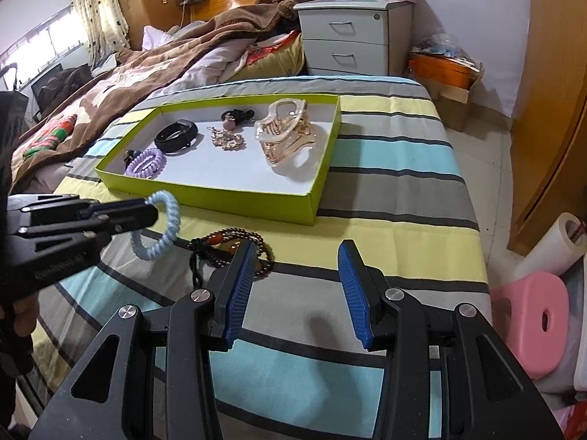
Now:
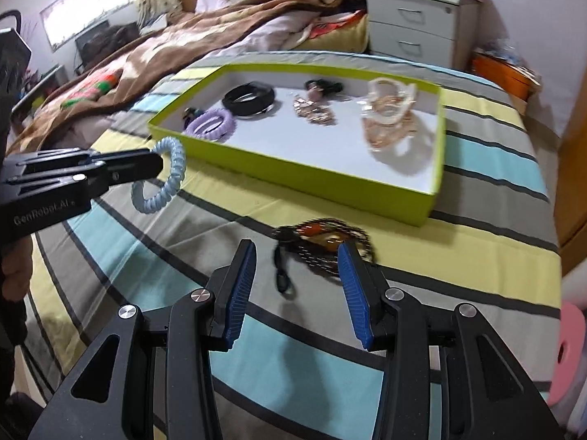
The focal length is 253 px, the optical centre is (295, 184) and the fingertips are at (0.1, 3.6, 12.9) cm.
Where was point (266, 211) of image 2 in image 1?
[187, 229]
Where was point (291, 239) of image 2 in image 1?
[200, 248]
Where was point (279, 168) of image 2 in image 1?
[196, 193]
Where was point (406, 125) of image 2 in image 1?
[302, 138]
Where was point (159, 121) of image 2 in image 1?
[105, 165]
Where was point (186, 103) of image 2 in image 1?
[127, 146]
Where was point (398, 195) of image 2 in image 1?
[284, 201]
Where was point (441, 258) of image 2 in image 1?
[333, 249]
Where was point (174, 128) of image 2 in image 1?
[118, 170]
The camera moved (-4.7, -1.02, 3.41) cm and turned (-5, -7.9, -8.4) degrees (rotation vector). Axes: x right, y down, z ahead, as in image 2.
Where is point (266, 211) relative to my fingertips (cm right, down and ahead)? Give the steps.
In image 1: (187, 229)
Lens distortion: too large to triangulate
Estimated depth ≈ 17.9 cm
Right of the camera = (x − centre x) × depth / focal length = (266 − 295) × 17.9 / 253 = -2.1 cm
Down from the camera = (y − centre y) × depth / focal length = (211 − 184) × 17.9 / 253 = 1.9 cm
From the fingertips = (right, down, depth) − fingertips = (-2.1, 1.9, 17.9) − (0.1, 3.6, 12.9) = (-2.2, -1.7, 5.0) cm
If I closed now, would that point be between the fingertips? no
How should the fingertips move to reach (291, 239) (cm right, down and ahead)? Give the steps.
In image 1: (200, 248)
Lens distortion: too large to triangulate
Estimated depth ≈ 15.6 cm
Right of the camera = (x − centre x) × depth / focal length = (291 − 295) × 15.6 / 253 = -0.2 cm
Down from the camera = (y − centre y) × depth / focal length = (239 − 184) × 15.6 / 253 = 3.4 cm
From the fingertips = (right, down, depth) − fingertips = (-0.2, 3.4, 15.6) − (0.1, 3.6, 12.9) = (-0.3, -0.2, 2.7) cm
If I closed now, would that point be between the fingertips? no
